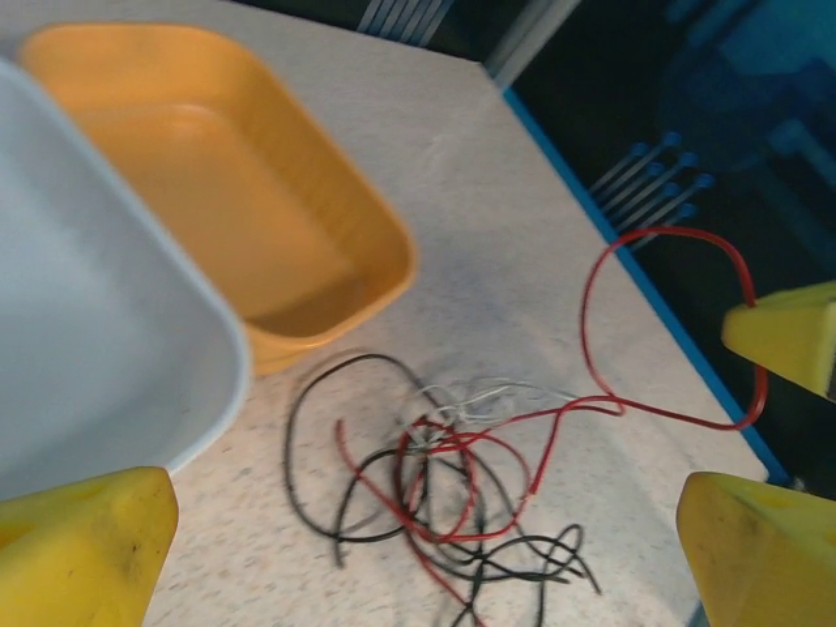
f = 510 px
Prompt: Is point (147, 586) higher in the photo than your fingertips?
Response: No.

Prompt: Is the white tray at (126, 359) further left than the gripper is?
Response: Yes

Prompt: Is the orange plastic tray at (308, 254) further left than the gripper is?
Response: Yes

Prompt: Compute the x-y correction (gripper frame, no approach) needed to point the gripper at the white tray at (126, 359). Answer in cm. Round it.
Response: Aligning the claw with the white tray at (126, 359) in gripper coordinates takes 16 cm to the left and 7 cm down.

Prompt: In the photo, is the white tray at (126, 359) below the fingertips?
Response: No.

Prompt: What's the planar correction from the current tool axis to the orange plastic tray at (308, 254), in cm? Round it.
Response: Go 9 cm to the left and 6 cm down.

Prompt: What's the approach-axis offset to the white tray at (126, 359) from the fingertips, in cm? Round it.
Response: 16 cm more.

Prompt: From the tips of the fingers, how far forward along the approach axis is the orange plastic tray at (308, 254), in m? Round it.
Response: Estimated 0.30 m.

